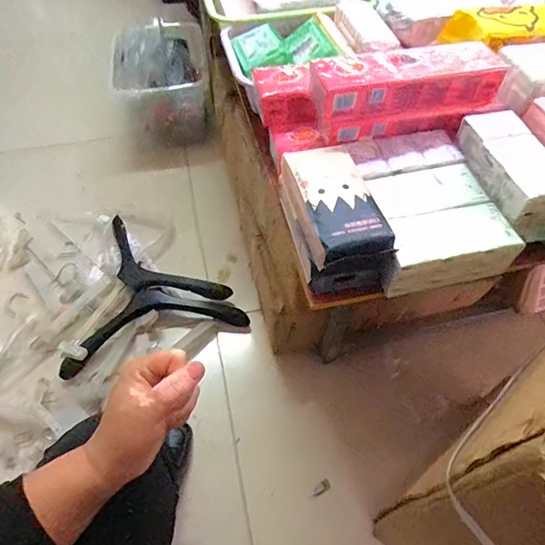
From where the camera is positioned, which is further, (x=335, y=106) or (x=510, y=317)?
(x=510, y=317)

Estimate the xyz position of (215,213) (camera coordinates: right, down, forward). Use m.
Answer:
(-0.174, -0.181, 1.322)

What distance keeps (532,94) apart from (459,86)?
10.3 cm

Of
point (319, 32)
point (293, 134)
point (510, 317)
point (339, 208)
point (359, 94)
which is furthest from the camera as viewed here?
point (510, 317)

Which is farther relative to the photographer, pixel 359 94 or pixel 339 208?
pixel 359 94

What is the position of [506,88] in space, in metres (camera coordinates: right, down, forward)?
(0.346, -0.272, 0.638)

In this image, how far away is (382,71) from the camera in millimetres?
576

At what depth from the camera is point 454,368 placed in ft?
3.31

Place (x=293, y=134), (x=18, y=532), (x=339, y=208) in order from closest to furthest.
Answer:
(x=18, y=532) < (x=339, y=208) < (x=293, y=134)

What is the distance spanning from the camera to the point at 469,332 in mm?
988

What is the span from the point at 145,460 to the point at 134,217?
3.768ft

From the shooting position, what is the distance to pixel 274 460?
0.87 metres

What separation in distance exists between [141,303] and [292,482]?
524 mm

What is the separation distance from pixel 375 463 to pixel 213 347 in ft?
1.40

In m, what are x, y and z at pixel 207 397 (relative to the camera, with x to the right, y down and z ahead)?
(-0.139, 0.267, 0.922)

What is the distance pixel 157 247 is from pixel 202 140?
554mm

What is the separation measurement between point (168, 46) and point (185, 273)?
0.84 meters

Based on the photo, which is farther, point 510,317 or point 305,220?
point 510,317

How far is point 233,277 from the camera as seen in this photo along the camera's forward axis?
112.9 cm

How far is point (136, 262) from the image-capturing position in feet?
3.69

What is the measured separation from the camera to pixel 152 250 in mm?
1160

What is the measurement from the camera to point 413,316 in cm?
96.7

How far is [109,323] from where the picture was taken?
1004 mm
